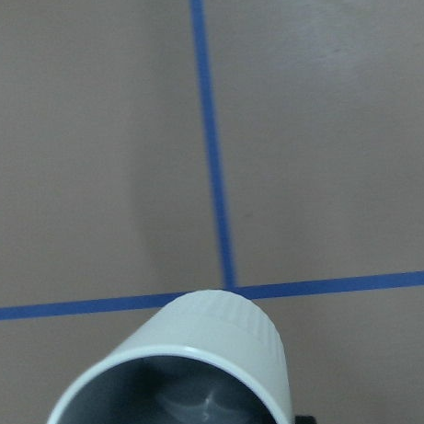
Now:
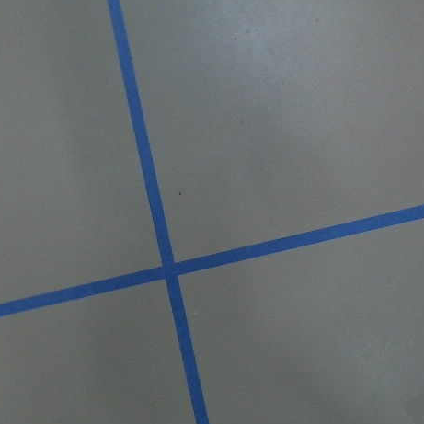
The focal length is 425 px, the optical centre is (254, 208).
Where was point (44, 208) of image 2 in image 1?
[108, 214]
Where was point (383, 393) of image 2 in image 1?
out of view
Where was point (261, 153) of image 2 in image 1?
[339, 182]
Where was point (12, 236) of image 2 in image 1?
[73, 240]
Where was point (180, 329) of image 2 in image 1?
hidden
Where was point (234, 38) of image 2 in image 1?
[323, 55]
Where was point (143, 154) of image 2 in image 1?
[214, 171]
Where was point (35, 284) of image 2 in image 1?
[92, 291]
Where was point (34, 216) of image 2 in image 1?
[97, 222]
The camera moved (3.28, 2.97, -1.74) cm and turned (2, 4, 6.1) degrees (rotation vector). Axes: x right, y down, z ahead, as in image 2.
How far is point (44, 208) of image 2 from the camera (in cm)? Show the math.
Match in image 1: (108, 214)
Lens distortion: small
With the camera's turn undone = (108, 214) rotated by (-2, -4, -6.1) degrees = (76, 247)
Disparity in y = 247 - 208 = 39 px
Pixels from centre = 247 - 208 = 39 px
Depth = (focal length * move down - pixels from centre * move ahead) / disparity = (425 * 2.97 - 39 * (-1.74)) / 39 = (1262.25 - (-67.86)) / 39 = 1330.11 / 39 = 34.1 cm
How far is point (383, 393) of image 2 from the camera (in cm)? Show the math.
Match in image 1: out of view, so can't triangulate
Depth by eye ≈ 32.3 cm
